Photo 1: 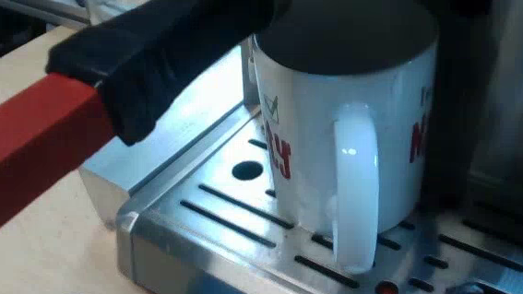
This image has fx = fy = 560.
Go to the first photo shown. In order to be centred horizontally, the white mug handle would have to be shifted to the left.
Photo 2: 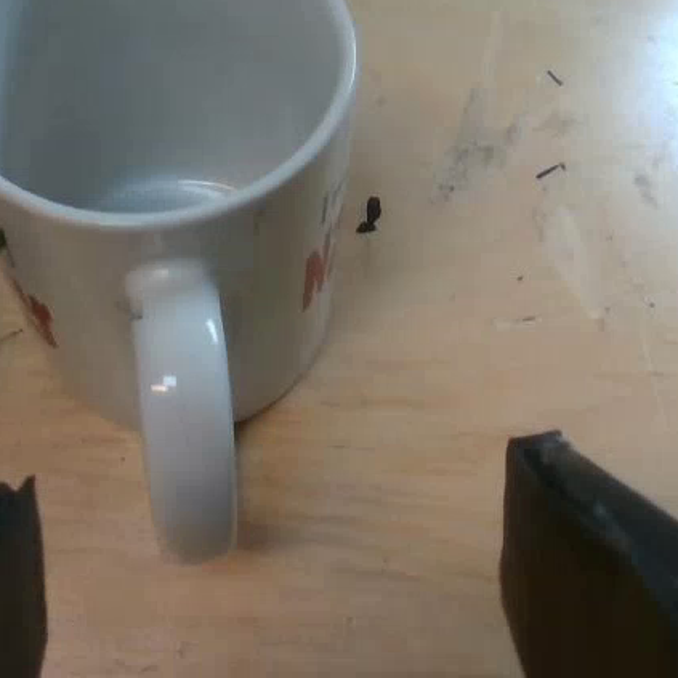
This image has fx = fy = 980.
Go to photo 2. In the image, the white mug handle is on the left.
